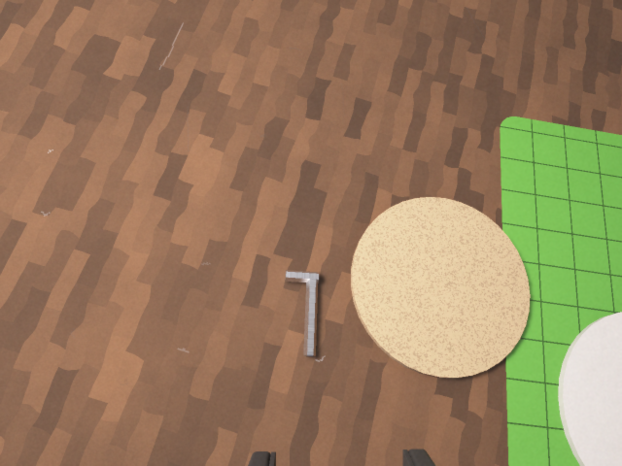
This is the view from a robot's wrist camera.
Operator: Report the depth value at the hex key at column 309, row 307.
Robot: From where the picture was taken, the hex key at column 309, row 307 is about 24.7 cm away.
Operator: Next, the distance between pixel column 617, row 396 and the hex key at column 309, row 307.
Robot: As the crow flies, pixel column 617, row 396 to the hex key at column 309, row 307 is 16.5 cm.
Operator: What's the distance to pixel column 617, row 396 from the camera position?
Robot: The range from the camera to pixel column 617, row 396 is 25.3 cm.
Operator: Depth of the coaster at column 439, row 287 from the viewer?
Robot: As far as I can tell, the coaster at column 439, row 287 is 26.0 cm from the camera.
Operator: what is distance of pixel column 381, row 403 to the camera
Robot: The camera's distance to pixel column 381, row 403 comes out to 24.1 cm.
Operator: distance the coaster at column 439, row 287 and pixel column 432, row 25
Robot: Pixel column 432, row 25 lies at a distance from the coaster at column 439, row 287 of about 17.8 cm.
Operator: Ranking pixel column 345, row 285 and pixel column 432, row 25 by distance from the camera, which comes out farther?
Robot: Looking at pixel column 345, row 285 and pixel column 432, row 25, the one further back is pixel column 432, row 25.
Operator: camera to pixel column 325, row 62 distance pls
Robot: From where the picture was taken, pixel column 325, row 62 is about 30.3 cm away.
